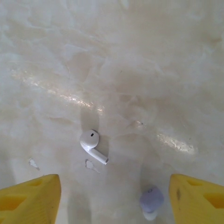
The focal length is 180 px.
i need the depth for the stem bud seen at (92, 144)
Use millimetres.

154mm

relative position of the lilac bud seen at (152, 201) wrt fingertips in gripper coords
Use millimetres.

Right: 31mm, down: 59mm, forward: 36mm

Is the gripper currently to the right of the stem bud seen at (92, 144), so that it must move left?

Yes

